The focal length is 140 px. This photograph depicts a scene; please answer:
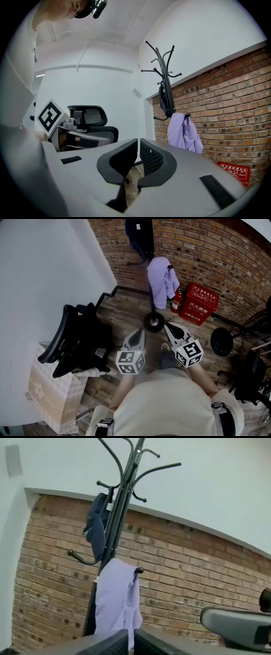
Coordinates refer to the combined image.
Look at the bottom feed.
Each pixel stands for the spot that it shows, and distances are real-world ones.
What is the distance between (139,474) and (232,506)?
2.270 ft

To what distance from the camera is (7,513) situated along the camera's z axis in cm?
69.4

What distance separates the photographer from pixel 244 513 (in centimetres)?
87.5

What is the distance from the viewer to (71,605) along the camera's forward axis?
81.8 cm

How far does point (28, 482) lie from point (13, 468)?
0.498 feet

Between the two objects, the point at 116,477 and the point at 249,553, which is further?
the point at 249,553

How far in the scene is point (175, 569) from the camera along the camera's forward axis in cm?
91.7

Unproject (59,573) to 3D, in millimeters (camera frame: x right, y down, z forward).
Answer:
(-526, 179, 848)

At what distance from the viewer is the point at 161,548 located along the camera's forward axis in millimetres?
933

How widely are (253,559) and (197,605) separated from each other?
2.197 ft

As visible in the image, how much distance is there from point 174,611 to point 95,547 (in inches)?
28.86

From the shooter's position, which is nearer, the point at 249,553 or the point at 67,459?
the point at 67,459

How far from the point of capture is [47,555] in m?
0.862

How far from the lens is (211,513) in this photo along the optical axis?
33.33 inches

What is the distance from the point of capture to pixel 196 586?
908 mm

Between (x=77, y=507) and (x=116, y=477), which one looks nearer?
(x=116, y=477)

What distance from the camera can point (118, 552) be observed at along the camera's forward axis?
35.63 inches

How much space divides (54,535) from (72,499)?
0.299 metres

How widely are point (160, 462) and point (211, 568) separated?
83.0 centimetres

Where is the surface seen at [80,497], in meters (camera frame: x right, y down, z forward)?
(-0.363, -0.335, 0.861)

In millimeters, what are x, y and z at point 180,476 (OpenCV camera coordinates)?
(304, -478, 868)
